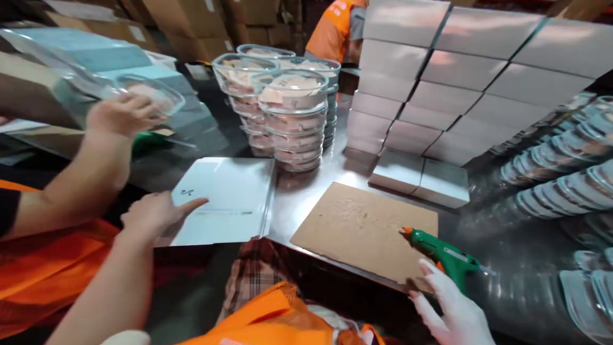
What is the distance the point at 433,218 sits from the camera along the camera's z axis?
1.327ft

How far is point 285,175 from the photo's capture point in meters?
0.621

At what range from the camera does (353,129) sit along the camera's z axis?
1.866 feet

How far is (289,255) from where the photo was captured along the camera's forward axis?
56.1 centimetres

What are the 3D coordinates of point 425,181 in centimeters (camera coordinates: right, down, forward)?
(33.7, 3.5, 42.5)

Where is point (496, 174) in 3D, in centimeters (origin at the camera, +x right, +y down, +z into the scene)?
(77.5, 0.7, 55.5)

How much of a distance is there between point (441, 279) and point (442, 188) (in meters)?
0.299

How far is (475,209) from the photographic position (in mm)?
637

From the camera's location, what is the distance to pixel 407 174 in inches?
17.73

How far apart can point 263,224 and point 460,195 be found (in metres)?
0.523

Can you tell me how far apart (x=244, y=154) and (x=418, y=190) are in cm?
61.6

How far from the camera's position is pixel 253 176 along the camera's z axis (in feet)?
1.630

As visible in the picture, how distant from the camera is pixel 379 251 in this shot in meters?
0.352

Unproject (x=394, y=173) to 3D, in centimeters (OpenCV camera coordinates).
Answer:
(25.8, 0.2, 45.9)

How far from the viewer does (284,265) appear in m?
0.518
